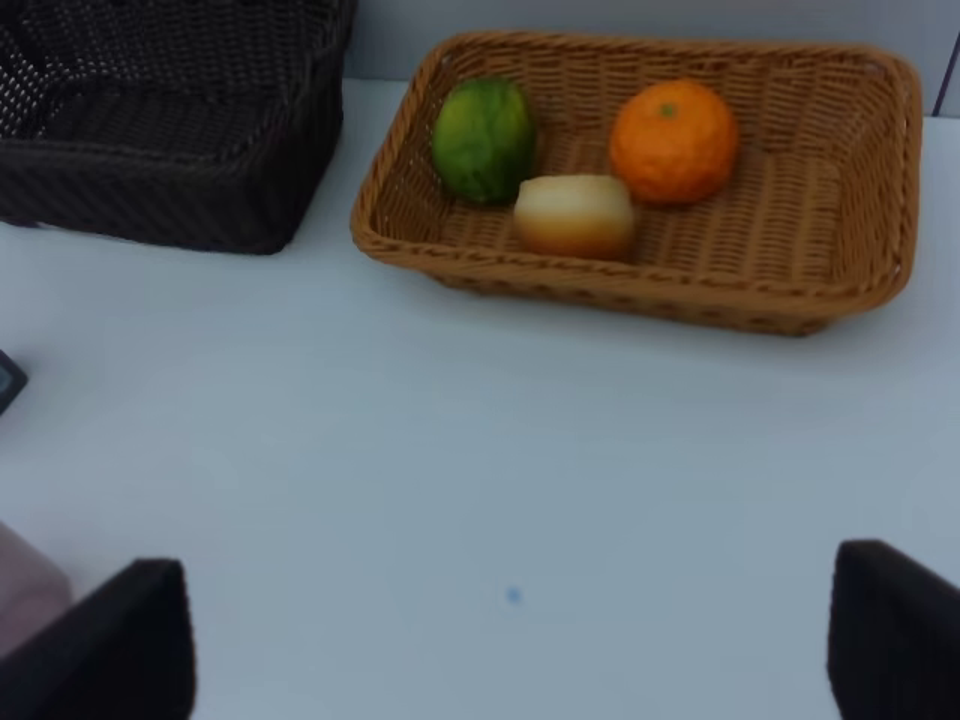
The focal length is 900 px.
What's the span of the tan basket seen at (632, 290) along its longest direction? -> roughly 29.7 cm
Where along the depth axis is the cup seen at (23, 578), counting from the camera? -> roughly 43.2 cm
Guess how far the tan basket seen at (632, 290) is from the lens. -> roughly 45.6 cm
